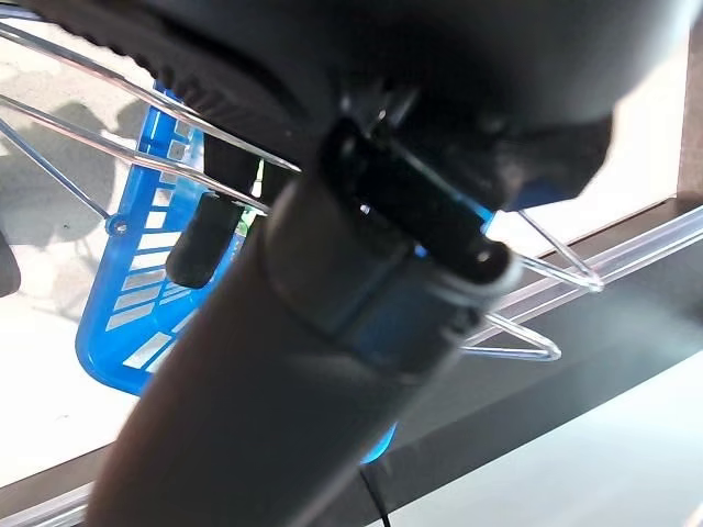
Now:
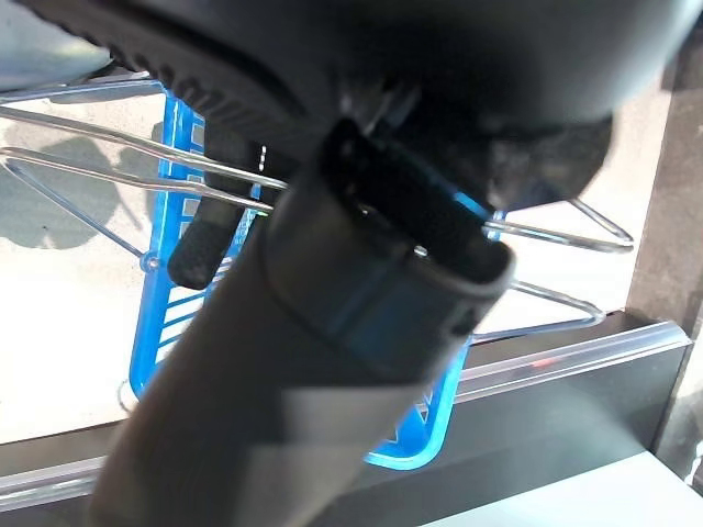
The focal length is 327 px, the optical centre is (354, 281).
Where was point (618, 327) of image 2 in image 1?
[673, 213]
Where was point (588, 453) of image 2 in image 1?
[664, 351]
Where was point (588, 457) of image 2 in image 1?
[664, 355]
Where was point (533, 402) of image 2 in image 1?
[603, 305]
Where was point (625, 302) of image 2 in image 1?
[676, 188]
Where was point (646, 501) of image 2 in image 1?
out of view
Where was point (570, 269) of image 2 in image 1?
[616, 159]
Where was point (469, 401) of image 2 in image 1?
[537, 316]
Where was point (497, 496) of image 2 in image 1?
[576, 412]
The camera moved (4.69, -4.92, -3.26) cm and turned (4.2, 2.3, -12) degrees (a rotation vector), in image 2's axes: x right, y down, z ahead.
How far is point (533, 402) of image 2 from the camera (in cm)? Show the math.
In image 1: (603, 305)
Lens distortion: small
Corrected for the turn = (603, 305) rotated by (-4.2, -2.3, 12) degrees = (574, 377)
Parallax in x = 574 - 533 = 41 px
Pixels from centre = 574 - 354 = 220 px
Depth = (focal length * move right - pixels from centre * move ahead) / parallax = (327 * 4.69 - 220 * (-3.26)) / 41 = (1533.63 - (-717.2)) / 41 = 2250.83 / 41 = 54.9 cm
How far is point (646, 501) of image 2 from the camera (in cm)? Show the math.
In image 1: out of view, so can't triangulate
Depth by eye ≈ 60.0 cm
